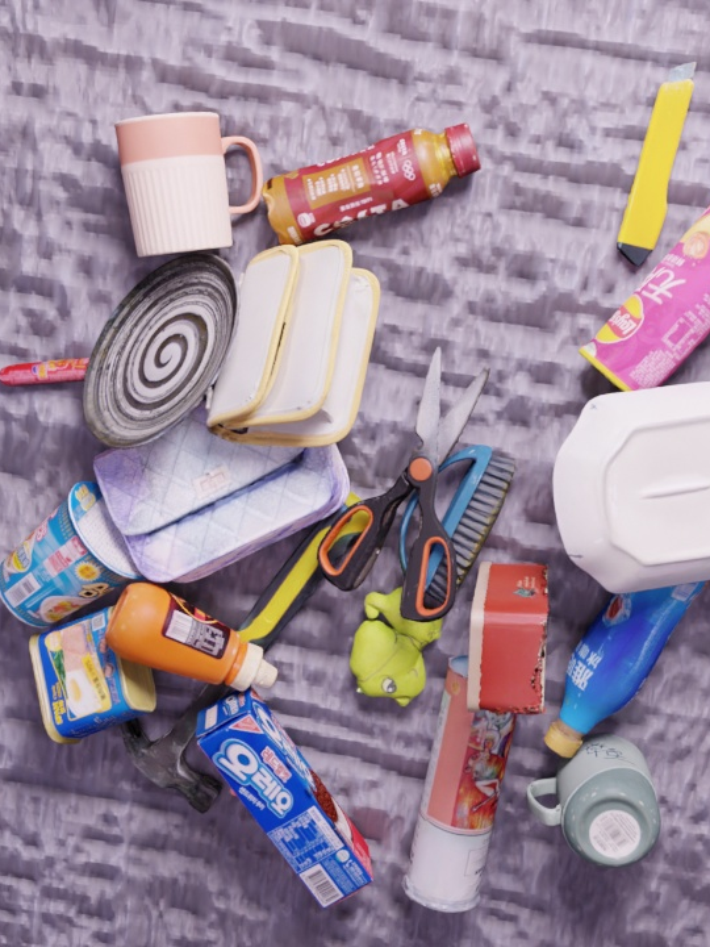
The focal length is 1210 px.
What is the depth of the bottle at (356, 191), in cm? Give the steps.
Edge pixels: (268, 218), (476, 145)
Physical span across the line of sight ≈ 18.0 cm
Span in the image = √((476 − 268)² + (218 − 145)²) = 220 px
Distance = focal length × physical span / span in the image = 1210 × 18.0 / 220 = 99.0 cm
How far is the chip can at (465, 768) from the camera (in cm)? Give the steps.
Edge pixels: (466, 658), (415, 903)
Physical span across the line of sight ≈ 22.0 cm
Span in the image = √((466 − 415)² + (903 − 658)²) = 250 px
Distance = focal length × physical span / span in the image = 1210 × 22.0 / 250 = 106.5 cm
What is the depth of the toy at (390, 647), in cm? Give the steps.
Edge pixels: (398, 587), (366, 695)
Physical span across the line of sight ≈ 10.0 cm
Span in the image = √((398 − 366)² + (695 − 587)²) = 113 px
Distance = focal length × physical span / span in the image = 1210 × 10.0 / 113 = 107.1 cm
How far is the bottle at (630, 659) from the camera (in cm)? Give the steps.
Edge pixels: (664, 587), (557, 756)
Physical span across the line of sight ≈ 17.1 cm
Span in the image = √((664 − 557)² + (756 − 587)²) = 200 px
Distance = focal length × physical span / span in the image = 1210 × 17.1 / 200 = 103.5 cm
